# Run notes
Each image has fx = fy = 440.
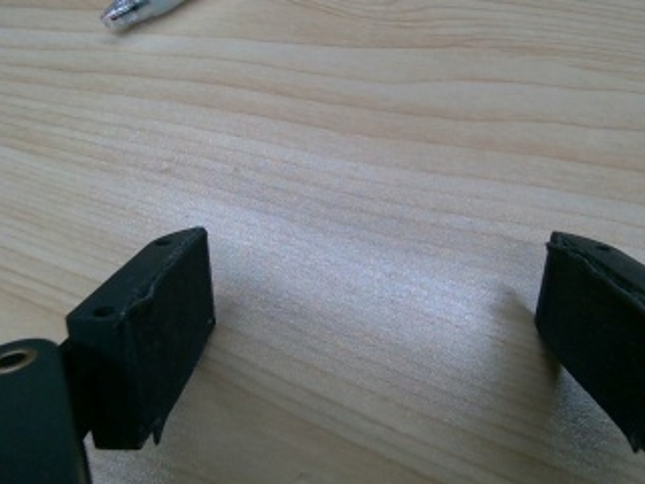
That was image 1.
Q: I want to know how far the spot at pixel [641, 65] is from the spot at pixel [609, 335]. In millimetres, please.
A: 120mm
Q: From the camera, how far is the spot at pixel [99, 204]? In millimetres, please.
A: 122mm
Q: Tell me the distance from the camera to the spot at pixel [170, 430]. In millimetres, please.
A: 95mm
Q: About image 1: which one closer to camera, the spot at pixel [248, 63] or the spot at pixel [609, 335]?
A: the spot at pixel [609, 335]
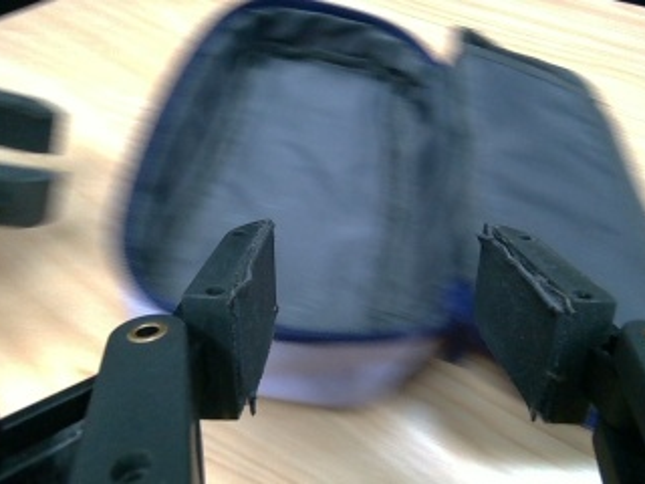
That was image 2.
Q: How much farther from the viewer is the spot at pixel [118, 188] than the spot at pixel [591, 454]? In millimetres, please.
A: 87mm
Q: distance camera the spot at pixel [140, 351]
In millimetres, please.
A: 64mm
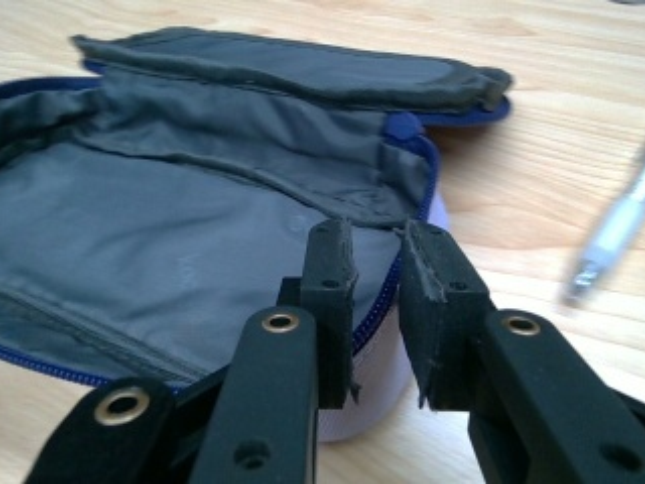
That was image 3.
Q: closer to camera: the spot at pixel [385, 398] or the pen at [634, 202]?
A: the spot at pixel [385, 398]
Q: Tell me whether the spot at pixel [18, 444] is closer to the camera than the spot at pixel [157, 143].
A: yes
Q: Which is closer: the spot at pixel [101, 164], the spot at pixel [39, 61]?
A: the spot at pixel [101, 164]
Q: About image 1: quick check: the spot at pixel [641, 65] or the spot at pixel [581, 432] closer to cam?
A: the spot at pixel [581, 432]
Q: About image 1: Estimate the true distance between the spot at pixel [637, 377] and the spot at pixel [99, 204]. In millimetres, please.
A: 127mm
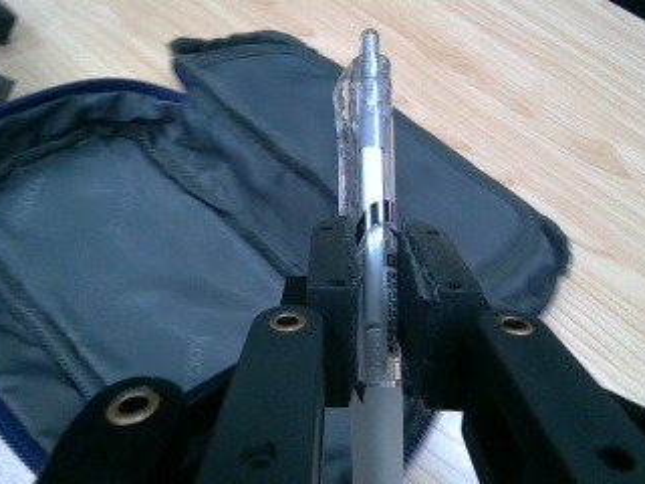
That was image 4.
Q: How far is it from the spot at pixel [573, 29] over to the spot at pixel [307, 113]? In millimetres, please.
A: 248mm
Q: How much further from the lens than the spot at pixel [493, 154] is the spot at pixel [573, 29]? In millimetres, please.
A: 73mm
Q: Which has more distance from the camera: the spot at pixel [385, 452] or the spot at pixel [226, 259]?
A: the spot at pixel [226, 259]
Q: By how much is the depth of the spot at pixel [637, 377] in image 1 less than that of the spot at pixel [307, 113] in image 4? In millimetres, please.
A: 163mm
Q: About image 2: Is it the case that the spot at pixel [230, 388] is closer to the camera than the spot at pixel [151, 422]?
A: no
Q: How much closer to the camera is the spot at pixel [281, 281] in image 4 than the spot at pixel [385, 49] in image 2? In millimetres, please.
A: 46mm
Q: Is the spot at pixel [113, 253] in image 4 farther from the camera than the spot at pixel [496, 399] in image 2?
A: yes
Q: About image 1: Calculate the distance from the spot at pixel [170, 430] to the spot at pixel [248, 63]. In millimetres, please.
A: 111mm
